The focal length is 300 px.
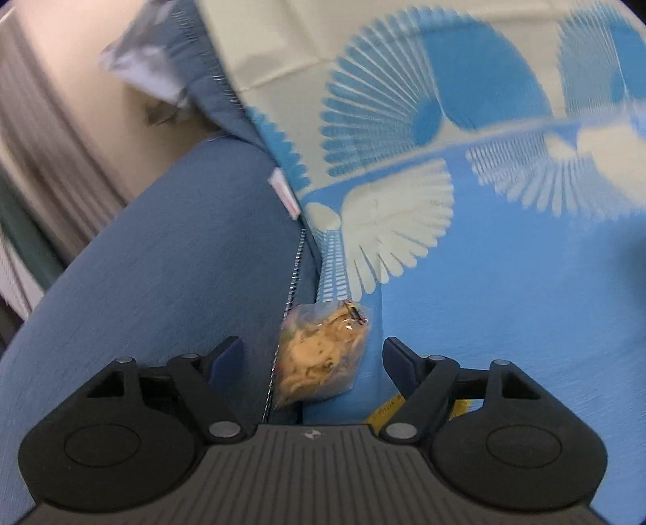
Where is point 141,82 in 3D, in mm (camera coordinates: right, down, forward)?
(-257, -275, 323)

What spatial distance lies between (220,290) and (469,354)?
0.162m

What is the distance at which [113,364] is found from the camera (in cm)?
8.6

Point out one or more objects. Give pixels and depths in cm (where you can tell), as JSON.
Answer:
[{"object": "yellow packet", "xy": [387, 410]}, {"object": "blue cushion", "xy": [162, 263], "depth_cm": 15.8}]

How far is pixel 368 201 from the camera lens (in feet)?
1.072

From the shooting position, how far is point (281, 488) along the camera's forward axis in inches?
1.64

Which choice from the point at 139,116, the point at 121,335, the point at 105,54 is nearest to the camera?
the point at 121,335

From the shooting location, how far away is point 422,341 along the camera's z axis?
0.194 meters

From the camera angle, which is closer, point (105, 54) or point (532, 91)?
point (532, 91)

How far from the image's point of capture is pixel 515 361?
0.481 feet

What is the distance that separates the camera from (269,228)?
0.832 feet

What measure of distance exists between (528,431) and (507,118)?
1.085ft

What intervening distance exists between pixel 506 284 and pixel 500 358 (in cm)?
6.2

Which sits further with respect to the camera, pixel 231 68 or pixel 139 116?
pixel 139 116

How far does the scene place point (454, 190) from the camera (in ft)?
0.928

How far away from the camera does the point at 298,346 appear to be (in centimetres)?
18.0

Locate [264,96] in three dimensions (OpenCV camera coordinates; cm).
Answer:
(-5.5, -18.6, 28.2)
